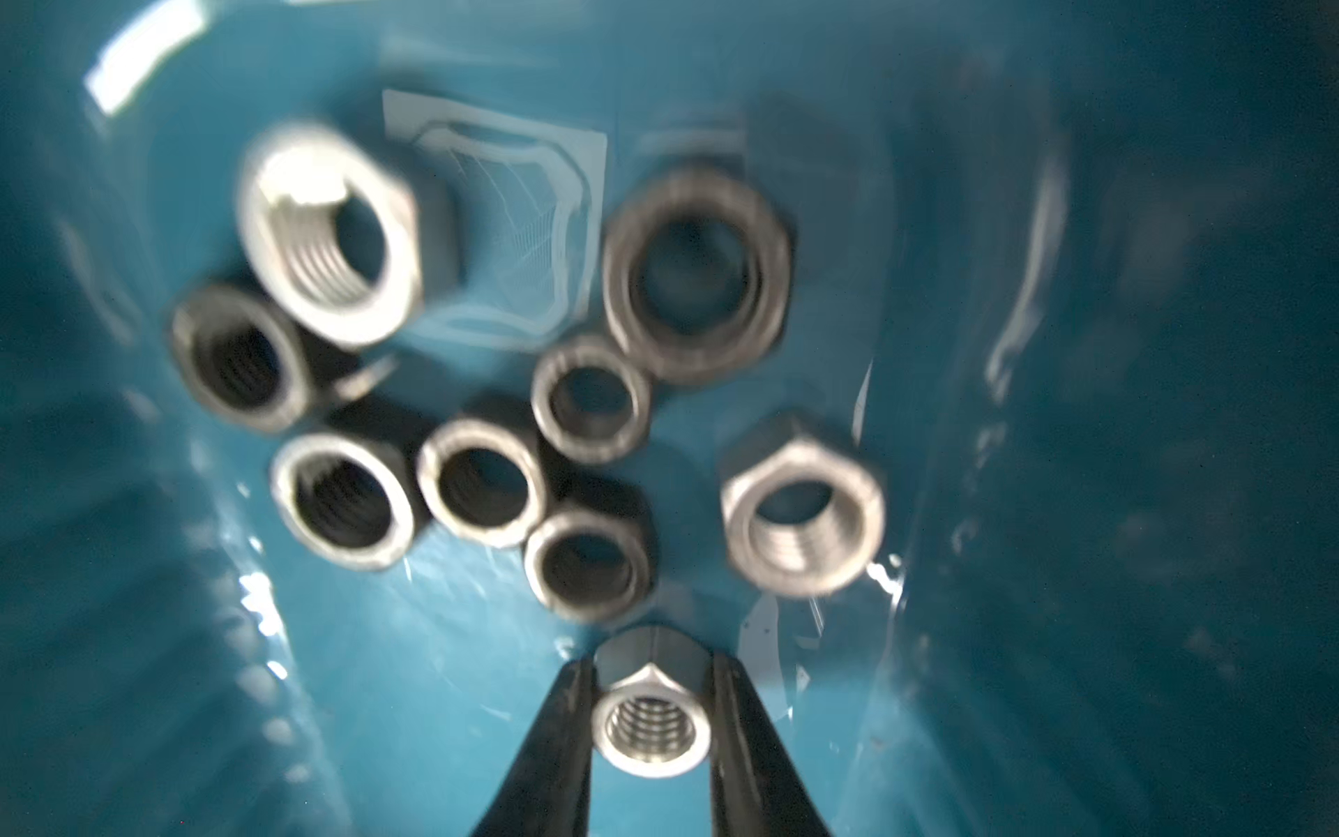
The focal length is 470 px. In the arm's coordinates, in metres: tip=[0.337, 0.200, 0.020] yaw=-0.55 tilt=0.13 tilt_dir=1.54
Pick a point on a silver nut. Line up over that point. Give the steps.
Silver nut: pixel (650, 718)
Where the gripper would land: (661, 686)
Offset right in the image: about -0.002 m
Offset up in the image: about -0.004 m
Image right, in the arm's axes = (cos(yaw), sin(yaw)) = (cos(-0.55), sin(-0.55)) = (0.853, -0.523)
Image up, in the arm's axes = (-sin(yaw), cos(yaw)) = (0.523, 0.853)
Move = offset right * image right + offset up * image up = -0.002 * (0.853, -0.523) + (-0.004) * (0.523, 0.853) = (-0.004, -0.002) m
Goal = tip + move = (0.337, 0.200) + (-0.004, -0.002) = (0.333, 0.198) m
Length of the move = sqrt((-0.004)^2 + (-0.002)^2) = 0.004 m
Lined up to begin with (within 0.02 m)? 0.004 < 0.02, so yes
